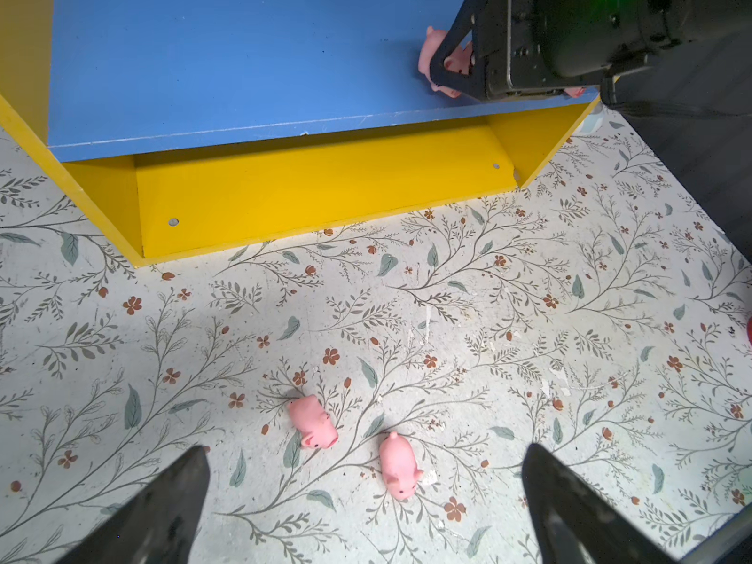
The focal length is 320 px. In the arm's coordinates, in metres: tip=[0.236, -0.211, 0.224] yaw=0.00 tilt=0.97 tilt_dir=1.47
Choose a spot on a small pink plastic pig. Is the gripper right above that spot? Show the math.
Small pink plastic pig: pixel (309, 418)
Spot straight below the gripper: (325, 465)
Offset right in the picture ~ -0.016 m
Offset up in the picture ~ 0.033 m
Picture right, in the arm's axes = (cos(yaw), sin(yaw)) = (cos(0.00), sin(0.00)) = (1.000, 0.000)
Picture up, in the arm's axes = (-sin(yaw), cos(yaw)) = (0.000, 1.000)
Move = offset right * picture right + offset up * picture up = -0.016 * (1.000, 0.000) + 0.033 * (0.000, 1.000) = (-0.016, 0.033) m
Target = tip + move = (0.236, -0.211) + (-0.016, 0.033) = (0.220, -0.178) m
Distance to move = sqrt((-0.016)**2 + 0.033**2) = 0.037 m
Lined up (within 0.02 m)? 0.037 >= 0.02, so no
